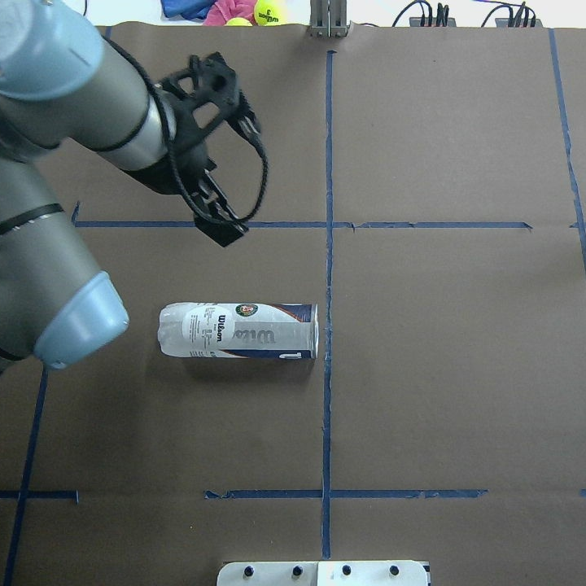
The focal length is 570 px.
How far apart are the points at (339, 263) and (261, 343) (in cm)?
18.2
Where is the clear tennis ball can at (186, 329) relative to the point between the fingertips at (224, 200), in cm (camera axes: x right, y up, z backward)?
-6.8, -15.8, -8.9
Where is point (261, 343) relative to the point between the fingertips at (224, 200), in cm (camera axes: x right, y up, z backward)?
2.9, -17.8, -10.9
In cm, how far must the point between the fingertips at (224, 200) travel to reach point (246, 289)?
21.3
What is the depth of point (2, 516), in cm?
74.0
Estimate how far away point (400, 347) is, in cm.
82.6
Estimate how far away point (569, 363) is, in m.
0.822
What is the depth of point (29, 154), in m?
0.428
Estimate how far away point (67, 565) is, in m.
0.718
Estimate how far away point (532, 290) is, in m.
0.862
